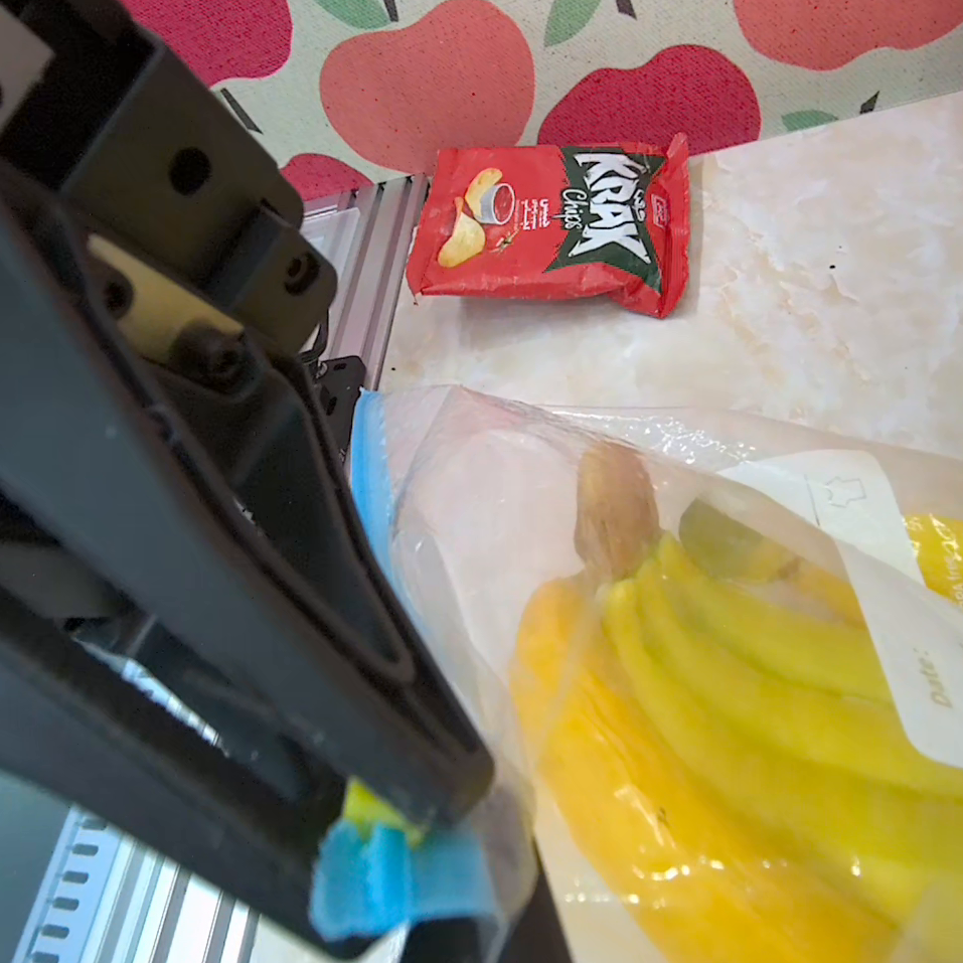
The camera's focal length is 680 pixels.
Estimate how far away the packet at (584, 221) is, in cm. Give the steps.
Real span ≈ 19.0 cm
Edge pixels: (422, 214), (690, 226)
Span in pixels = √((690 − 422)² + (226 − 214)²) = 268 px
Distance = focal length × real span / span in pixels = 680 × 19.0 / 268 = 48.2 cm
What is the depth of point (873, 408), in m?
0.35
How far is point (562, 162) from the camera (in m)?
0.50
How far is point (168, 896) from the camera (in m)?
0.33
